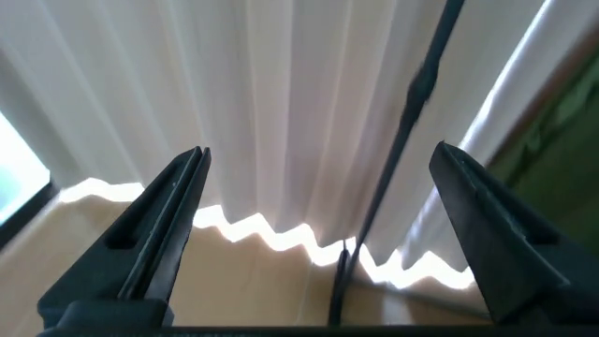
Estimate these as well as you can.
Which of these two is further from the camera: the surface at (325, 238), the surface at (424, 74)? The surface at (325, 238) is the farther one.
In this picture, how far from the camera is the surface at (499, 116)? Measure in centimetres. Depth: 58.3 centimeters.
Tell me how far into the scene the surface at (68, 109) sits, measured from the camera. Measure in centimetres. About 93.2 centimeters.
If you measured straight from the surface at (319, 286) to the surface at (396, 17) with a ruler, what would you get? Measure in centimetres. It comes to 84.8 centimeters.
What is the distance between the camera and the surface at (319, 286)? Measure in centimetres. Roughly 104.0 centimeters from the viewpoint.
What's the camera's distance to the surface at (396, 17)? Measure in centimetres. Approximately 51.4 centimeters.
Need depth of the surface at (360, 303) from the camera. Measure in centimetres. It's 100.8 centimeters away.
